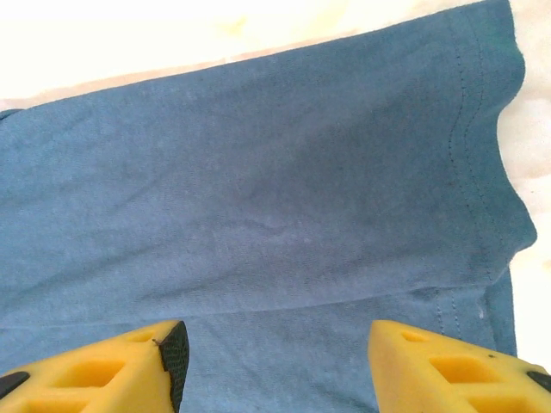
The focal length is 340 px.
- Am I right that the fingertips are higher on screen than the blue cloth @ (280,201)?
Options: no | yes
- no
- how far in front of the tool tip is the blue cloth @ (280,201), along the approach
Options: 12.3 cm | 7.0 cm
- 7.0 cm
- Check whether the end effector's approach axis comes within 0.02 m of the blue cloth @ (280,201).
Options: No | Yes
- Yes
